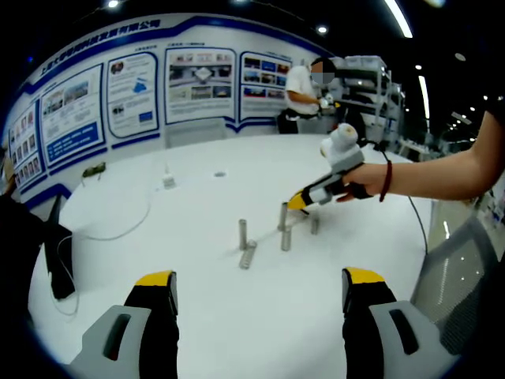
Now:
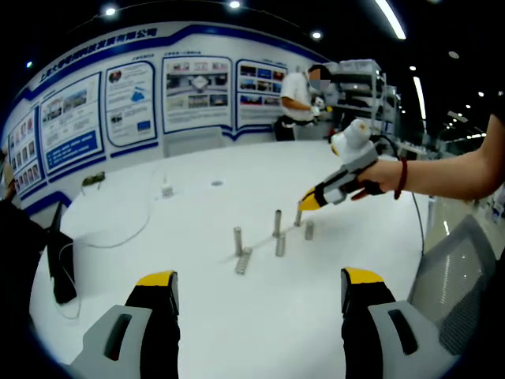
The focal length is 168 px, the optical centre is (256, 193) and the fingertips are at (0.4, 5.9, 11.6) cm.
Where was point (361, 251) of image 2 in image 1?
[366, 248]
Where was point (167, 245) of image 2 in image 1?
[168, 237]
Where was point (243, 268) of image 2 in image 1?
[248, 263]
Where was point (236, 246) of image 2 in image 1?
[240, 239]
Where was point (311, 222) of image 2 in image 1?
[316, 216]
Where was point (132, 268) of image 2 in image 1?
[132, 262]
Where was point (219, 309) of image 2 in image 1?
[222, 305]
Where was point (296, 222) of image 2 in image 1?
[302, 215]
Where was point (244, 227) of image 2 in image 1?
[249, 220]
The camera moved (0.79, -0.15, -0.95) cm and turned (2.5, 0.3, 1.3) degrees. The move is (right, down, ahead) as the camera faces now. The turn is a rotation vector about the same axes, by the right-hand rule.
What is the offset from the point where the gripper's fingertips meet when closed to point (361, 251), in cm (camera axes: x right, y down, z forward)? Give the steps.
Match in image 1: (366, 248)
Lens distortion: too large to triangulate
Estimated depth ≈ 27.2 cm
Right of the camera ≈ 21.1 cm
Down from the camera ≈ 11.6 cm
Offset = (right, down, depth) − fingertips = (21.1, 11.6, 27.2) − (0.4, 5.9, 11.6) = (20.7, 5.7, 15.6) cm
Would closing now pinch that exact spot? no
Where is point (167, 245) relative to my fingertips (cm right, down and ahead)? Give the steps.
Match in image 1: (168, 237)
Lens distortion: too large to triangulate
Estimated depth ≈ 29.3 cm
Right of the camera ≈ -17.9 cm
Down from the camera ≈ 10.4 cm
Offset = (right, down, depth) − fingertips = (-17.9, 10.4, 29.3) − (0.4, 5.9, 11.6) = (-18.3, 4.5, 17.7) cm
Would closing now pinch that exact spot? no
